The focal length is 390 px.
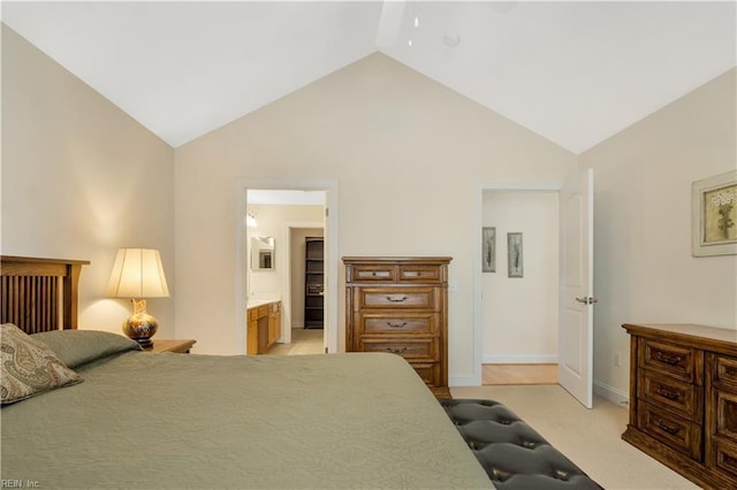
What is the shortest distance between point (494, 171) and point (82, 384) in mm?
3651

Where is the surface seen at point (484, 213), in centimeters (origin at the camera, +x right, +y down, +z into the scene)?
(152, -42, 506)

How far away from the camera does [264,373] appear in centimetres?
162

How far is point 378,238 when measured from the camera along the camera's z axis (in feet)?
12.7

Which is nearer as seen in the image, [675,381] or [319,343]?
[675,381]

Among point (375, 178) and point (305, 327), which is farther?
point (305, 327)

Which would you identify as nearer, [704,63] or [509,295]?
[704,63]

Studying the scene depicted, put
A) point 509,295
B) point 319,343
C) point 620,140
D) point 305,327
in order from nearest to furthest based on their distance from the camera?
point 620,140 < point 509,295 < point 319,343 < point 305,327

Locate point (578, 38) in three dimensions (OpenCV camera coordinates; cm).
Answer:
(145, -143, 266)

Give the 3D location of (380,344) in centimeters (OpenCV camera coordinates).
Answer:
(10, 86, 331)

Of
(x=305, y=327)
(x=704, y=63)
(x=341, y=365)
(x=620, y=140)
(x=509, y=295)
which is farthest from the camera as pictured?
(x=305, y=327)

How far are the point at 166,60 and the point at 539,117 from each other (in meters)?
3.21

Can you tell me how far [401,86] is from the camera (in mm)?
3932

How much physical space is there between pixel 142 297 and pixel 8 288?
88 centimetres

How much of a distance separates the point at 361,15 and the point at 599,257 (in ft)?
10.1

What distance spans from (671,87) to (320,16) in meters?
2.61

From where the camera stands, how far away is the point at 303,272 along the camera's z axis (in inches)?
331

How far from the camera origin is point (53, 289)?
2.16 metres

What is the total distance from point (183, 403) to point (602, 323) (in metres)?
3.65

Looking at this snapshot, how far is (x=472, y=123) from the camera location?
3936 mm

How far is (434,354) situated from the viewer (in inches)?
131

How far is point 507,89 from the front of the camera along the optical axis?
3.51 m

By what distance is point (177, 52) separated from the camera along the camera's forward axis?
2.66 meters
